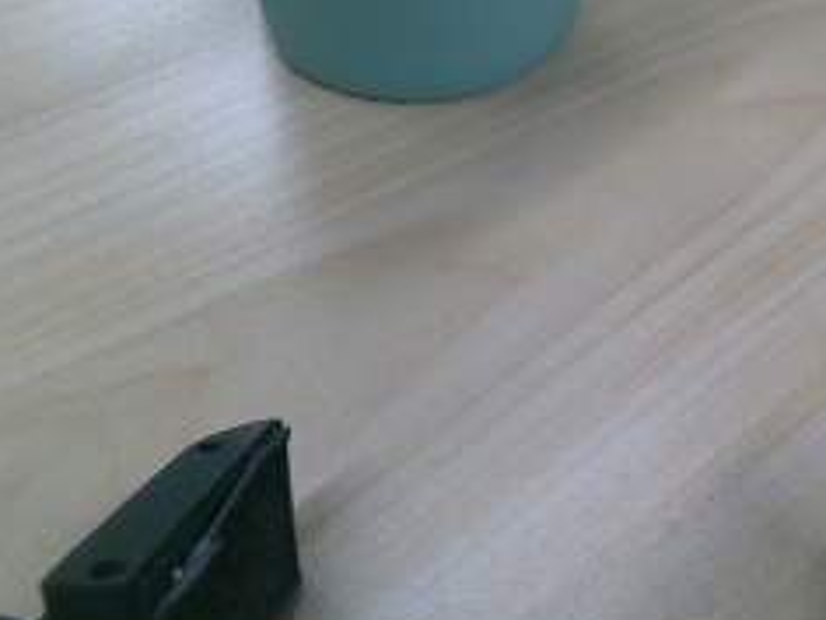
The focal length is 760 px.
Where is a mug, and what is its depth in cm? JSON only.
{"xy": [383, 47], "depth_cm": 13.8}
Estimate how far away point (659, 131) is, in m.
0.150
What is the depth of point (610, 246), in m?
0.135
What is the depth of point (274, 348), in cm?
12.1
